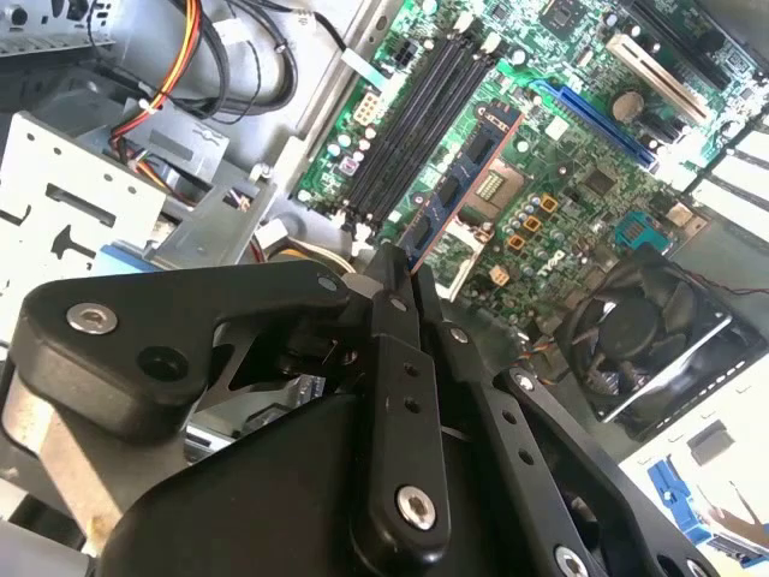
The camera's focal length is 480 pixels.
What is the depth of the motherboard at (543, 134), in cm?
32.6
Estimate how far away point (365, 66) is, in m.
0.289
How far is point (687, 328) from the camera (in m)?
0.258
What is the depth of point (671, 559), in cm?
7.6
